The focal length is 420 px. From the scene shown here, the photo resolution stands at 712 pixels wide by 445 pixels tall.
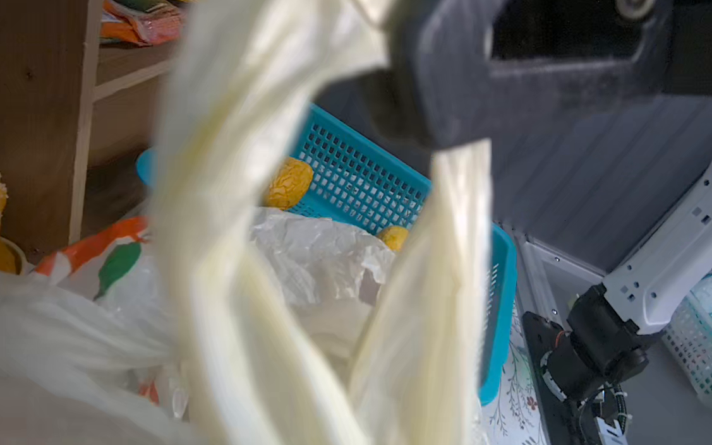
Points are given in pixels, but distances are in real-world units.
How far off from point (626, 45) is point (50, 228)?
41.1 centimetres

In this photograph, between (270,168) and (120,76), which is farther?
(120,76)

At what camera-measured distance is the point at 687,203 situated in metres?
0.368

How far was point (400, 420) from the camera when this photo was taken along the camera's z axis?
0.071m

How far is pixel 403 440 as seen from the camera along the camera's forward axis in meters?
0.071

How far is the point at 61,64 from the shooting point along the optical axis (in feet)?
0.950

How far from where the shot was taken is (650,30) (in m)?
0.077

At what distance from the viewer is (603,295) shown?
447 millimetres

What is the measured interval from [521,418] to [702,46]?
47.8 centimetres

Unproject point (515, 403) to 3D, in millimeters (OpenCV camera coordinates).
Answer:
(188, 196, 489)

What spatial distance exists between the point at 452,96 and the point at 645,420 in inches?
27.13

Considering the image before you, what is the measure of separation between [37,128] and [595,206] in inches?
30.66

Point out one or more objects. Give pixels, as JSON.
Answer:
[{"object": "handle", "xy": [264, 140]}]

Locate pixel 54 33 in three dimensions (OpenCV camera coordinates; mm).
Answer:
(-182, -109, 280)

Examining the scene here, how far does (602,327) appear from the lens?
44.6cm

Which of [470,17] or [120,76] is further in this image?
[120,76]

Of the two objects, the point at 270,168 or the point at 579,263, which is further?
the point at 579,263

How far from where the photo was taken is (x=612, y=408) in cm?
53.4
